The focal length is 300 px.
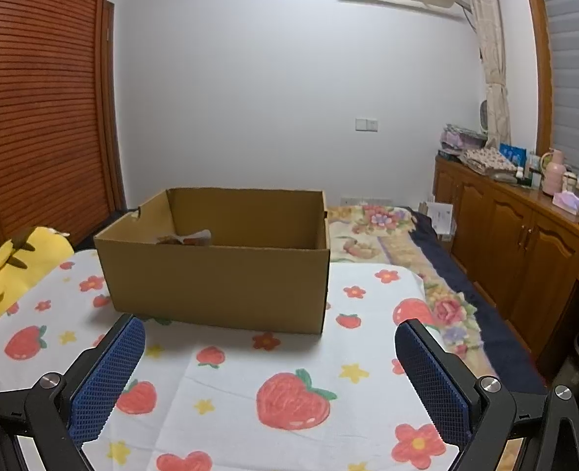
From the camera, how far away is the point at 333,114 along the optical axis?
6.651ft

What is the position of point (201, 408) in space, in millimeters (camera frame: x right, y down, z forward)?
(-86, 175, 258)

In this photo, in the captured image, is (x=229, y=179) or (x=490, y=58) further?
(x=229, y=179)

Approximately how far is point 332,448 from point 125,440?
0.194 meters

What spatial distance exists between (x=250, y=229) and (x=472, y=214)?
1616mm

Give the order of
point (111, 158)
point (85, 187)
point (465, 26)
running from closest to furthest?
1. point (85, 187)
2. point (111, 158)
3. point (465, 26)

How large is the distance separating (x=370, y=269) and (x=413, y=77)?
1992mm

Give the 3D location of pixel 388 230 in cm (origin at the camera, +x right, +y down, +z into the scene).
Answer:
(45.7, -2.3, 134.7)

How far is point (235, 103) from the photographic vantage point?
1.998m

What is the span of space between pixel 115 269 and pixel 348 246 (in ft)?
3.210

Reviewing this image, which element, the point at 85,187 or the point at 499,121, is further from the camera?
the point at 499,121

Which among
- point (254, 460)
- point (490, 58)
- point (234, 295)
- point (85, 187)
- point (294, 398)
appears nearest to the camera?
point (254, 460)

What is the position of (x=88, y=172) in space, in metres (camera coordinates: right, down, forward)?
(-0.862, -0.269, 1.071)

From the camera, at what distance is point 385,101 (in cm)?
197.0

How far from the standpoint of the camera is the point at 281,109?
2018 millimetres

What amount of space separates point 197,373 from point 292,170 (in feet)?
6.606

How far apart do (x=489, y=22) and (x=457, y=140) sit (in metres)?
0.934

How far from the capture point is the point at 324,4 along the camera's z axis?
167.6 cm

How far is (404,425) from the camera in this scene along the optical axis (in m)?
0.238

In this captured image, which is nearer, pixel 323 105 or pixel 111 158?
pixel 111 158

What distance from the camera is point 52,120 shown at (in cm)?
79.3

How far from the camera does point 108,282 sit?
0.365 m

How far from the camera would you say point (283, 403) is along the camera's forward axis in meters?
0.272
